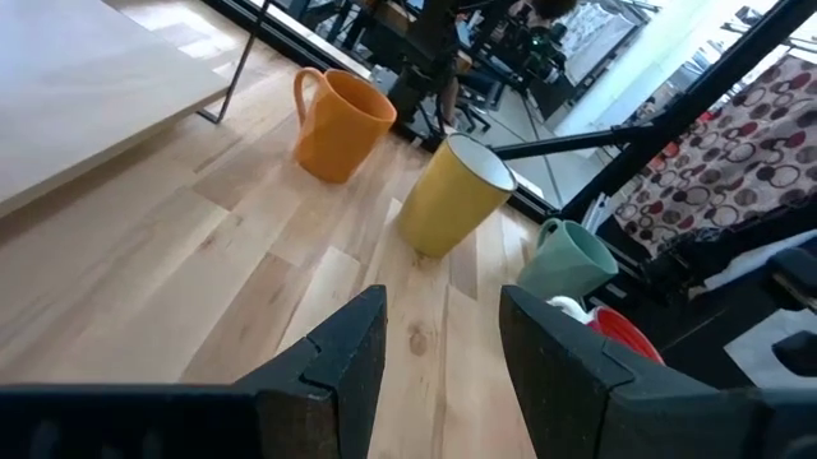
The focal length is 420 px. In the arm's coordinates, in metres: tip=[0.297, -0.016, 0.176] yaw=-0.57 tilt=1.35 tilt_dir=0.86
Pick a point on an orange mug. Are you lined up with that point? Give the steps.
Orange mug: pixel (350, 116)
Spot straight below the gripper: below the image
Offset right in the image ≈ -0.029 m
Offset up in the image ≈ 0.326 m
Image right, in the arm's axes = (cos(yaw), sin(yaw)) = (cos(-0.57), sin(-0.57)) = (0.842, -0.540)
Image up, in the arm's axes = (-sin(yaw), cos(yaw)) = (0.540, 0.842)
Move = offset right × image right + offset up × image up = -0.029 × (0.842, -0.540) + 0.326 × (0.540, 0.842) = (0.152, 0.290) m
Target = tip + move = (0.297, -0.016) + (0.152, 0.290) = (0.449, 0.274) m
Length of the move = √(0.152² + 0.290²) = 0.327 m
Lined up (within 0.02 m)? 0.327 ≥ 0.02, so no
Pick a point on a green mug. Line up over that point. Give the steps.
Green mug: pixel (571, 267)
Spot straight below the gripper: below the image
Offset right in the image ≈ 0.279 m
Offset up in the image ≈ 0.305 m
Image right, in the arm's axes = (cos(yaw), sin(yaw)) = (cos(-0.57), sin(-0.57)) = (0.842, -0.540)
Image up, in the arm's axes = (-sin(yaw), cos(yaw)) = (0.540, 0.842)
Move = offset right × image right + offset up × image up = 0.279 × (0.842, -0.540) + 0.305 × (0.540, 0.842) = (0.400, 0.106) m
Target = tip + move = (0.297, -0.016) + (0.400, 0.106) = (0.697, 0.090) m
Length of the move = √(0.400² + 0.106²) = 0.414 m
Lined up before moving (within 0.02 m)? 0.414 ≥ 0.02, so no
